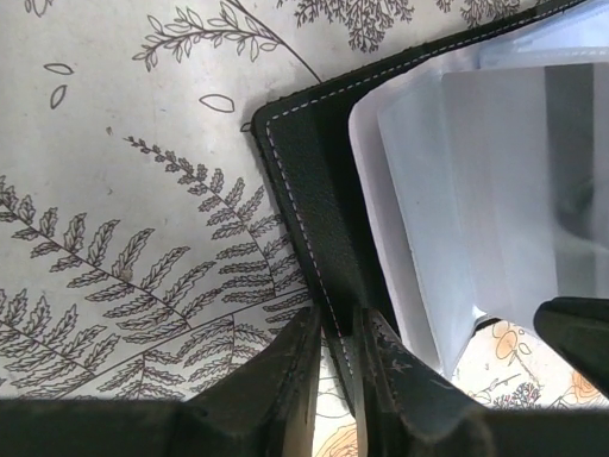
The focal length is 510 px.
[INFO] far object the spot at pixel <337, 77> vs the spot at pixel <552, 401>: The spot at pixel <552, 401>.
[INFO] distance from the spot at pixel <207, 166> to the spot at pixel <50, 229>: 0.037 meters.
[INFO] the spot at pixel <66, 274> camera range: 0.117 meters.
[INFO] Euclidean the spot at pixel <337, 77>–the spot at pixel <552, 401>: 0.186 meters.
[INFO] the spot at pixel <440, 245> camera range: 0.160 meters.
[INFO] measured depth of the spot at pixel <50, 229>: 0.114 meters.
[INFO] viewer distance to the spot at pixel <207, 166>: 0.128 meters.
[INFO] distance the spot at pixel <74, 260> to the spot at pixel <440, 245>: 0.104 meters.
